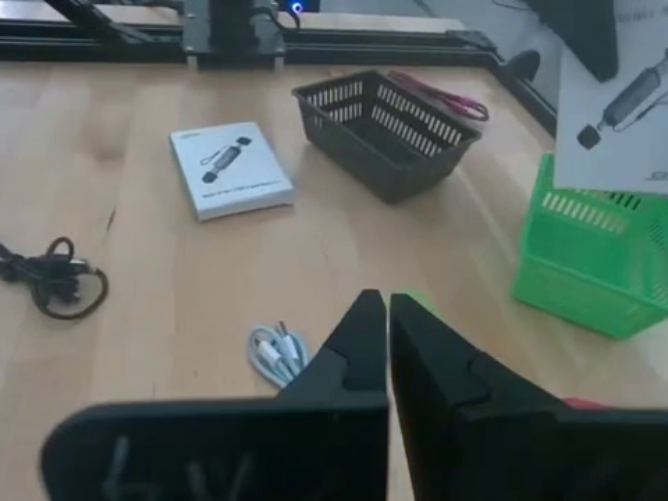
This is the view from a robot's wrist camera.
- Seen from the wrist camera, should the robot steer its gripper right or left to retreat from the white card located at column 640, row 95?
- left
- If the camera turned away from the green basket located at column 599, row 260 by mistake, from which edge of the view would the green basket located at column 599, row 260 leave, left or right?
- right
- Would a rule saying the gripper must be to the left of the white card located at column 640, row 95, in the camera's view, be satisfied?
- yes
